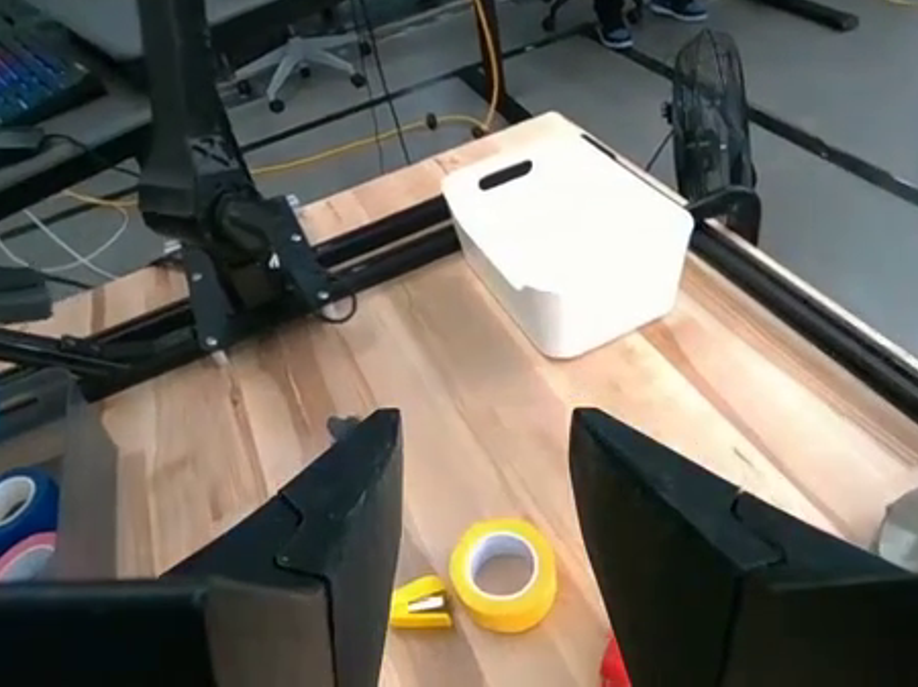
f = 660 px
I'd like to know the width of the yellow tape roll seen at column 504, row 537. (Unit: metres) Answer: approximately 0.061 metres
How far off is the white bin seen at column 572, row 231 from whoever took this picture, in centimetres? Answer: approximately 55.1 centimetres
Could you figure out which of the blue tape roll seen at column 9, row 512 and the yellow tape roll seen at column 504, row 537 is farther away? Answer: the blue tape roll
